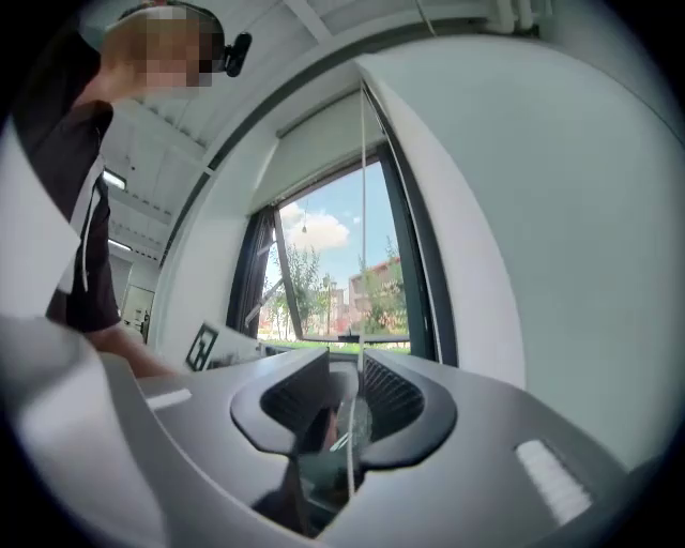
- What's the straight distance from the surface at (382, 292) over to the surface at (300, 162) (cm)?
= 68.2
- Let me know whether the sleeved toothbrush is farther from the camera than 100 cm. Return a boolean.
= not found
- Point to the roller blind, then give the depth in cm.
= (321, 140), 62.8 cm
